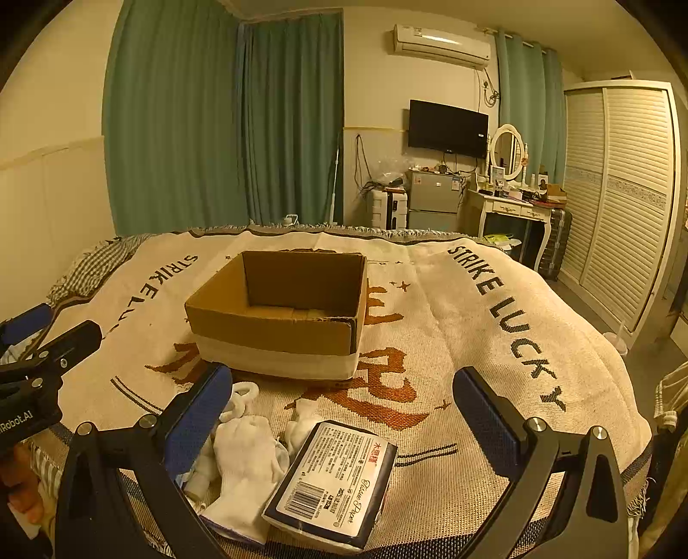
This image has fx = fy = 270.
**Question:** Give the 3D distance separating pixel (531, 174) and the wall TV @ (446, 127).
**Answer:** 949 mm

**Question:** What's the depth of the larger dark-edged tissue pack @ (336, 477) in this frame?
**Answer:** 174 mm

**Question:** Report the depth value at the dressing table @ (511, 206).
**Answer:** 1755 mm

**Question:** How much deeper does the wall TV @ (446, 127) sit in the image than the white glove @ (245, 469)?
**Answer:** 1644 mm

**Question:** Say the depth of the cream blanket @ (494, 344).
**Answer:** 310 mm

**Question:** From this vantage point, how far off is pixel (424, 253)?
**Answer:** 652 mm

